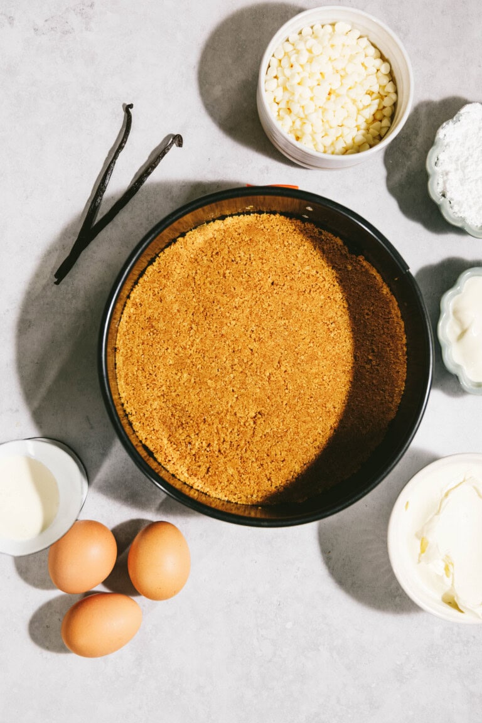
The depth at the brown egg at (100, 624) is 42.1 centimeters.
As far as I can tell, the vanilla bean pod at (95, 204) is 43.5 centimeters from the camera.
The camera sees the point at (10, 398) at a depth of 45.0 centimeters.
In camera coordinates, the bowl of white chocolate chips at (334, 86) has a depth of 42.7 centimeters.
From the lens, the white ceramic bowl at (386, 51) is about 43.7 centimeters away.
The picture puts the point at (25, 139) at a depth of 44.9 centimeters.
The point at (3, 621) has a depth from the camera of 45.9 centimeters.
